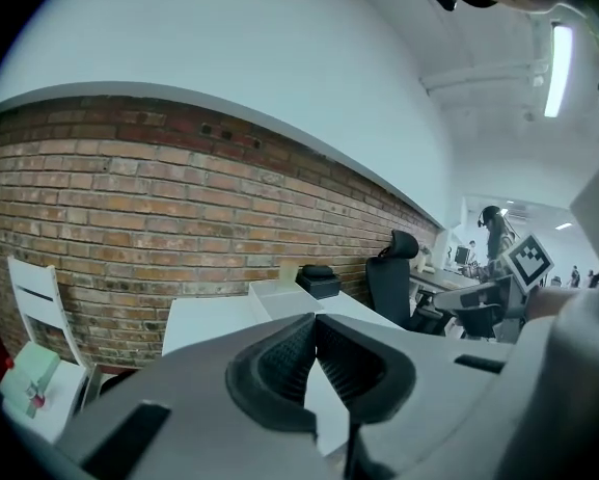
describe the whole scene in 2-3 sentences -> It's an indoor workspace with a brick wall that's white higher up, seen through a fisheye lens. A white chair with a pale green item on it is on the left, and white surfaces with a small black object on top are in the middle. On the right there's a black office chair, a black-and-white square marker, desks and some people in the background.
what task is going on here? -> Not clear, gripper is closed with nothing obvious held
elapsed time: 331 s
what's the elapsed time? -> The elapsed time is 331 s.
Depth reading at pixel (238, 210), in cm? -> around 56.7 centimetres
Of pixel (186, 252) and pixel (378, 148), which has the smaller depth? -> pixel (186, 252)
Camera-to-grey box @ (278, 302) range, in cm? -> around 49.8 centimetres
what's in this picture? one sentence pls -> A wide-angle view past a gripper's closed black fingers, showing a brick wall, white tables, a white chair and an office area off to the right.
